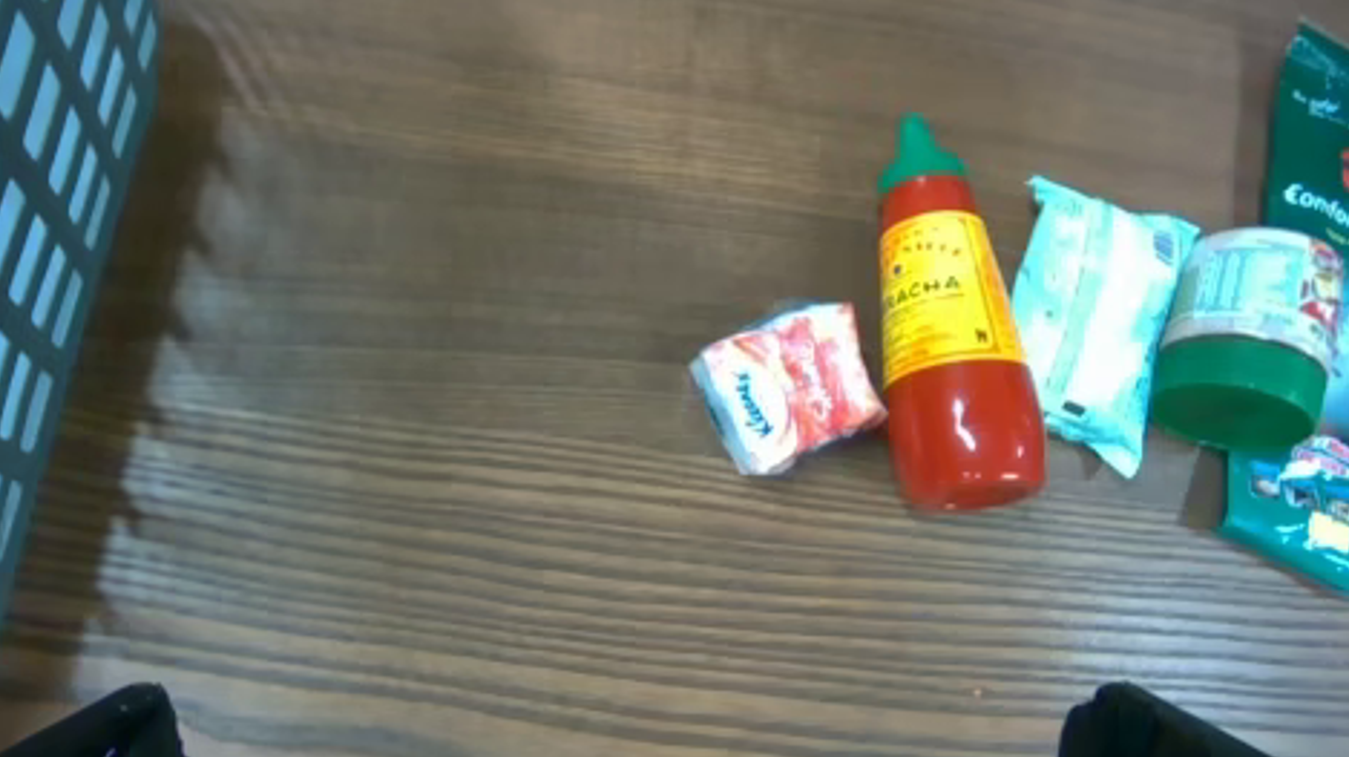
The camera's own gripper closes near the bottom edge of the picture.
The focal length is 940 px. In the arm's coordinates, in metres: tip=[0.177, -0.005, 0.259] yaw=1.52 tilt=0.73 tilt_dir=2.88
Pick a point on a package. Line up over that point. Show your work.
Package: pixel (1105, 254)
Spot straight below the gripper: (502, 666)
Error right in the image ≈ 0.266 m
Error up in the image ≈ 0.184 m
Image right, in the arm's axes = (cos(yaw), sin(yaw)) = (cos(1.52), sin(1.52)) = (0.051, 0.999)
Image up, in the arm's axes = (-sin(yaw), cos(yaw)) = (-0.999, 0.051)
Move = error right · image right + error up · image up = 0.266 · (0.051, 0.999) + 0.184 · (-0.999, 0.051) = (-0.170, 0.275) m
Goal = tip + move = (0.177, -0.005) + (-0.170, 0.275) = (0.007, 0.270) m
Distance to move = √((-0.170)² + 0.275²) = 0.323 m
Lined up before the move (within 0.02 m)? 0.323 ≥ 0.02, so no
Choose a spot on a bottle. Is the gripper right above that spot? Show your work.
Bottle: pixel (959, 381)
Spot straight below the gripper: (502, 666)
Error right in the image ≈ 0.172 m
Error up in the image ≈ 0.111 m
Image right, in the arm's axes = (cos(yaw), sin(yaw)) = (cos(1.52), sin(1.52)) = (0.051, 0.999)
Image up, in the arm's axes = (-sin(yaw), cos(yaw)) = (-0.999, 0.051)
Move = error right · image right + error up · image up = 0.172 · (0.051, 0.999) + 0.111 · (-0.999, 0.051) = (-0.102, 0.177) m
Goal = tip + move = (0.177, -0.005) + (-0.102, 0.177) = (0.075, 0.172) m
Distance to move = √((-0.102)² + 0.177²) = 0.204 m
Lined up (within 0.02 m)? 0.204 ≥ 0.02, so no
